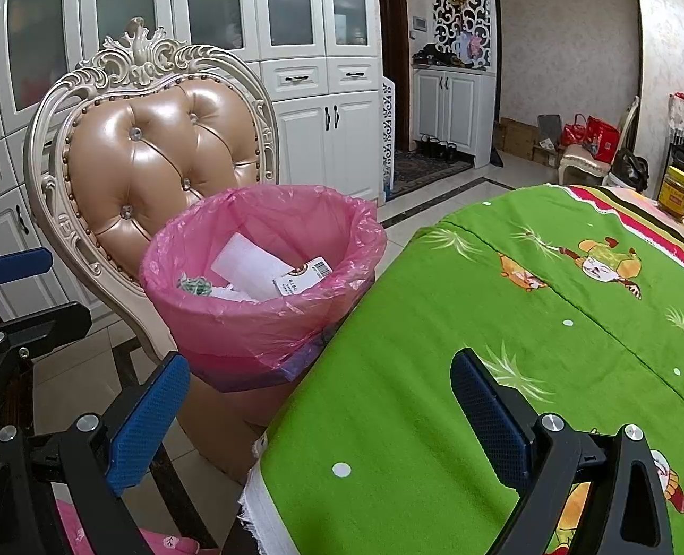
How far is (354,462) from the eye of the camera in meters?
0.172

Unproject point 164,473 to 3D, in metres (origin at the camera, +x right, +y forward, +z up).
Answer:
(-0.518, 0.748, -0.598)

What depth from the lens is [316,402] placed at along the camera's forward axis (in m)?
0.209

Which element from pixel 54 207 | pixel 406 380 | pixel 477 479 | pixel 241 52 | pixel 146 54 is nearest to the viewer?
pixel 477 479

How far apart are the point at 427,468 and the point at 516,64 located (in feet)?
14.426

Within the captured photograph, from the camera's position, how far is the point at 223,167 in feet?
1.899

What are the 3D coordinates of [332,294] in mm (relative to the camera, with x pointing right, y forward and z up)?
(-7, 242, -13)

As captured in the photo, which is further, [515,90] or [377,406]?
[515,90]

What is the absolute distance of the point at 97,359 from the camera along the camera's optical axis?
1.103m

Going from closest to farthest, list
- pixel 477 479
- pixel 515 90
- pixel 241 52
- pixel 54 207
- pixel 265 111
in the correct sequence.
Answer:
pixel 477 479, pixel 54 207, pixel 265 111, pixel 241 52, pixel 515 90

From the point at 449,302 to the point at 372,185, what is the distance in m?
1.925

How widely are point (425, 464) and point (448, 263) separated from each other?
21.4cm

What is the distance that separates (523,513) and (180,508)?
3.263ft

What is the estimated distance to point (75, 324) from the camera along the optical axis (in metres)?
0.112

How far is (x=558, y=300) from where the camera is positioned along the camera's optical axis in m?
0.276

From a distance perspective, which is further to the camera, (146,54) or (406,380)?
(146,54)

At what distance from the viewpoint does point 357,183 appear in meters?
1.995

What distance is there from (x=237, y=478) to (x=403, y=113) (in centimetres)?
343.4

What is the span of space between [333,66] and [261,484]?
1.799 meters

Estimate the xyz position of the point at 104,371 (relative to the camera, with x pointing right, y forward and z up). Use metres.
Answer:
(-0.970, 1.054, -0.403)

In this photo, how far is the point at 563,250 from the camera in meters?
0.346

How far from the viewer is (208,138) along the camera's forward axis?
0.540m

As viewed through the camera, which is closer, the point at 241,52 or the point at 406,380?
the point at 406,380
